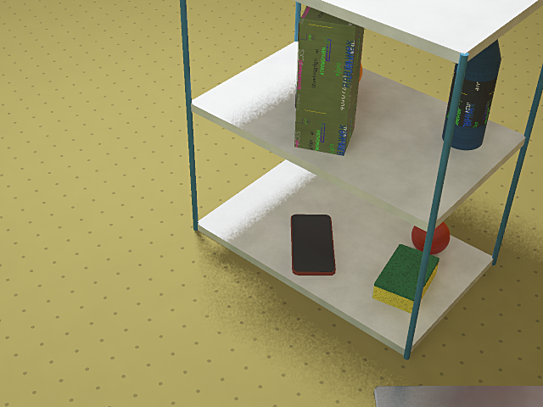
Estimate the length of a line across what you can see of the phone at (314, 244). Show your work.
Actual span ≈ 7.1 cm
Opposite edges: (291, 245), (332, 244)
Span in the image = √((332 − 291)² + (245 − 244)²) = 41 px
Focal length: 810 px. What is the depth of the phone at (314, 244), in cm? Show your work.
Distance = focal length × actual span ÷ span in the image = 810 × 7.1 ÷ 41 = 140.3 cm
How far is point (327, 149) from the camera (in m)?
1.159
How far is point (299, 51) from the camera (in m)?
1.073
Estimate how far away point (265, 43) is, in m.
1.957
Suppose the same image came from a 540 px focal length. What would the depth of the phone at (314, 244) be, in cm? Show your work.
Distance = focal length × actual span ÷ span in the image = 540 × 7.1 ÷ 41 = 93.5 cm
